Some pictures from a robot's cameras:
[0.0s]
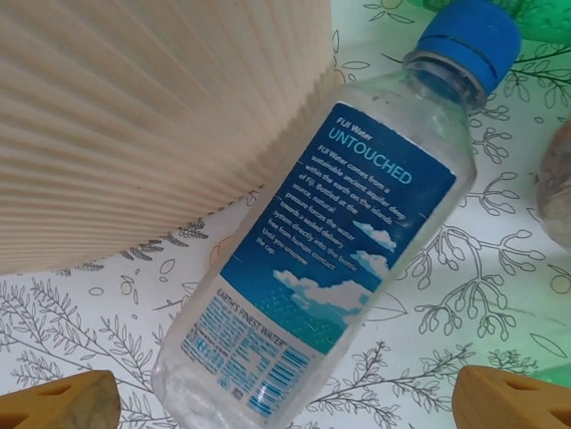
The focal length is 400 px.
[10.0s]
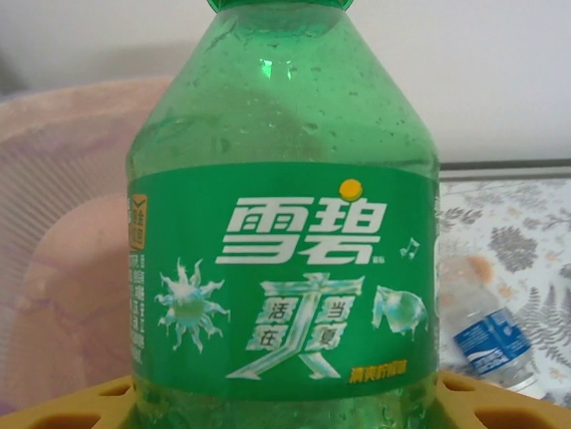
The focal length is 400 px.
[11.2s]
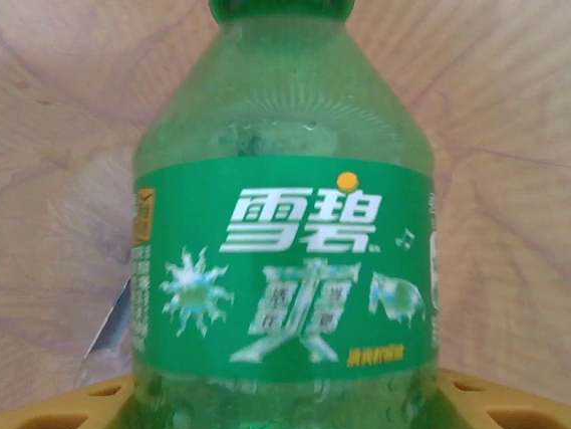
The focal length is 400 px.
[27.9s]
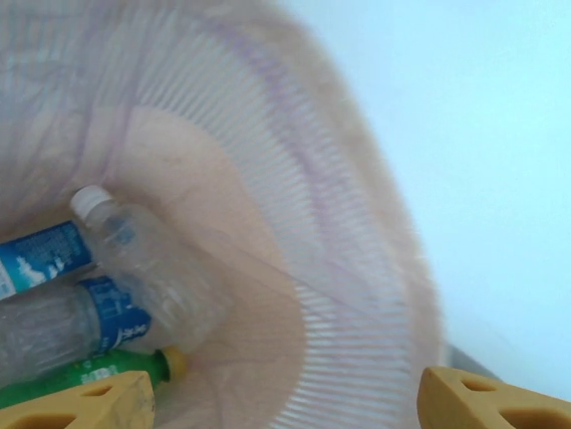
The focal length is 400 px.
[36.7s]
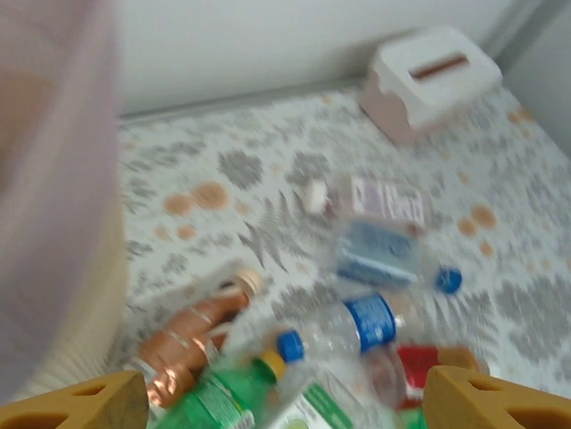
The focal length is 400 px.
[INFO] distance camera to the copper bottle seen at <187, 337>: 34 centimetres
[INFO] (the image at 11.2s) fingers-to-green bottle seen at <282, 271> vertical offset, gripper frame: 4 centimetres up
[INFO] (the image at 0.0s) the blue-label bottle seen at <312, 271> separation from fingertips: 3 centimetres
